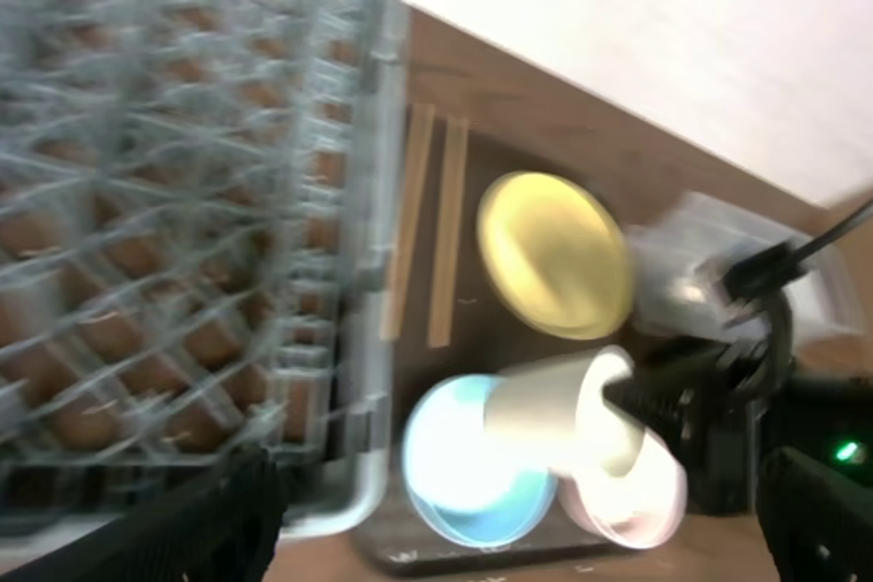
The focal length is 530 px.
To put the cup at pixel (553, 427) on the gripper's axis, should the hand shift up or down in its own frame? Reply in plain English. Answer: In the tool frame, the vertical direction toward the cup at pixel (553, 427) is down.
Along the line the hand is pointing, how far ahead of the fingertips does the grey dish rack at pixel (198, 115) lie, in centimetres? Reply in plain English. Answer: Measured along the approach axis, the fingertips are short of the grey dish rack at pixel (198, 115) by 32.6 cm.
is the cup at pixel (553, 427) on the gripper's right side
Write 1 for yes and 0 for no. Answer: 1
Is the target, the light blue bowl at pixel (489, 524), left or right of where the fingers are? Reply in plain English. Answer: Relative to the gripper, the light blue bowl at pixel (489, 524) is on the left.
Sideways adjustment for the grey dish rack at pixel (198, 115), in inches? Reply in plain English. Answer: Measured left/right from the fingertips, the grey dish rack at pixel (198, 115) sits 9.1 in left.
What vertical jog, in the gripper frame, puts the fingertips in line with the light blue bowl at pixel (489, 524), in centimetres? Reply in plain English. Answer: The gripper's vertical error to the light blue bowl at pixel (489, 524), expressed in its own frame, is 25.0 cm down.
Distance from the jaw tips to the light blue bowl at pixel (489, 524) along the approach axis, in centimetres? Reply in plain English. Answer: In the gripper's forward direction, the gap from the tips to the light blue bowl at pixel (489, 524) measures 19.9 cm.
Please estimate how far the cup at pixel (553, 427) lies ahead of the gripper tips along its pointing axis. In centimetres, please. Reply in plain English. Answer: The fingertips would draw level with the cup at pixel (553, 427) after a forward move of 18.6 cm.
